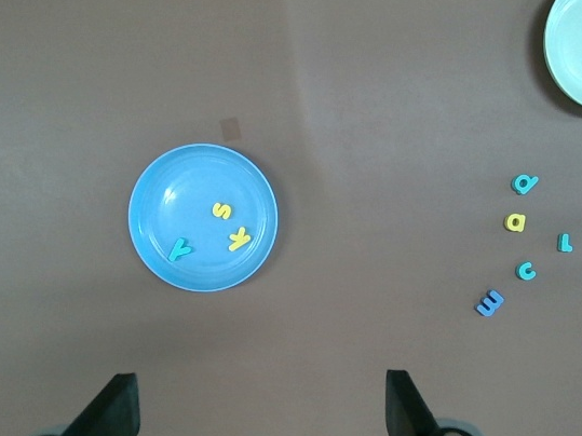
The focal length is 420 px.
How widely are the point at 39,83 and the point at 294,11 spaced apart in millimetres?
356

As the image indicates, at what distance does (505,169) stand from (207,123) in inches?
16.47

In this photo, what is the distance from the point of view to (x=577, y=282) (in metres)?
0.597

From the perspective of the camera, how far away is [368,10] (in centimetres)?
56.3

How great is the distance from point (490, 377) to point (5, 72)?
800mm

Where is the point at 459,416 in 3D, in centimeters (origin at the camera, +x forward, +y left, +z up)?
(60.8, -24.8, -29.1)

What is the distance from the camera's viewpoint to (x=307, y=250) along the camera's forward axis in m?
0.585

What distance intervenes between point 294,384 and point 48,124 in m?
0.497

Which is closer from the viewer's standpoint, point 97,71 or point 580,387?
point 97,71

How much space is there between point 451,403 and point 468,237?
24.4 centimetres

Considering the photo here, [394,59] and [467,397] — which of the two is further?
[467,397]

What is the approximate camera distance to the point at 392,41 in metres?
0.567

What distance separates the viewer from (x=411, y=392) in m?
0.130

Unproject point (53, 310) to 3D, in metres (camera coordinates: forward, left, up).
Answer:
(0.583, 0.334, -0.130)

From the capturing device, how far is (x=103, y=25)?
1.824 ft

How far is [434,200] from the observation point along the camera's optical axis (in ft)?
1.917

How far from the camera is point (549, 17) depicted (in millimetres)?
545

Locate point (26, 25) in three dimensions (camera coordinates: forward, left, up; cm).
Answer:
(55.3, 35.2, 25.6)

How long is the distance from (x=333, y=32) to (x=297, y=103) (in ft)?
0.345

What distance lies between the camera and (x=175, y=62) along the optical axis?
0.562 metres
